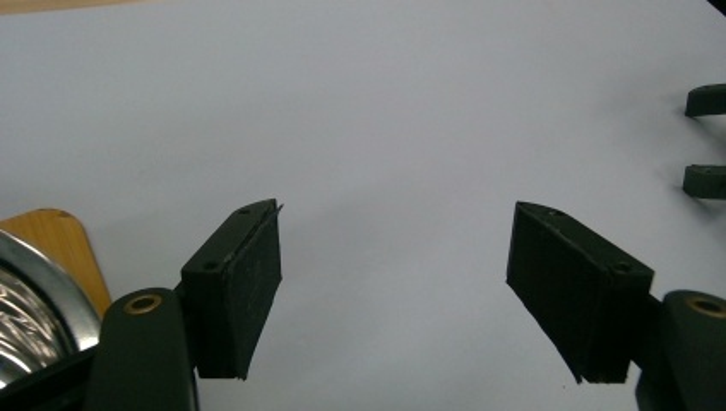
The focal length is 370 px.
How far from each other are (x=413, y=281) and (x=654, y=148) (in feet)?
0.741

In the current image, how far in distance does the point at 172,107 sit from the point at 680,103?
382 mm

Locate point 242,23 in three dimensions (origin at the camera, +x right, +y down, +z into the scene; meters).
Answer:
(-0.072, -0.110, 0.223)

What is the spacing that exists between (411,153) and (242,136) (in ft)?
0.301

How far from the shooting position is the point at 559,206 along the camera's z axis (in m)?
0.219

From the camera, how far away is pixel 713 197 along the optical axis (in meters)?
0.240

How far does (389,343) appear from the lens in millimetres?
159

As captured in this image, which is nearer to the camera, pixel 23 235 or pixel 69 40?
pixel 23 235

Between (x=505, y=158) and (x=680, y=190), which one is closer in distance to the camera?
(x=505, y=158)

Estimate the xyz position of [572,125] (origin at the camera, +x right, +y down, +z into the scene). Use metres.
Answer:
(0.147, -0.055, 0.257)

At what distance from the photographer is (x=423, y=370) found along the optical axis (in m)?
0.157

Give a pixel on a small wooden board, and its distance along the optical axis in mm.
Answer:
[53,240], 140 mm

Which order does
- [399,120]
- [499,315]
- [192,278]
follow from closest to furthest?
[192,278] < [499,315] < [399,120]

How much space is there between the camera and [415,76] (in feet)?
0.787

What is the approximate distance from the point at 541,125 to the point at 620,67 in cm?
12.8

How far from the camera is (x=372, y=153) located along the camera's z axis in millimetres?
203

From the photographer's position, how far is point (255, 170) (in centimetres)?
18.1

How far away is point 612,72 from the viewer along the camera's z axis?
30.0 centimetres
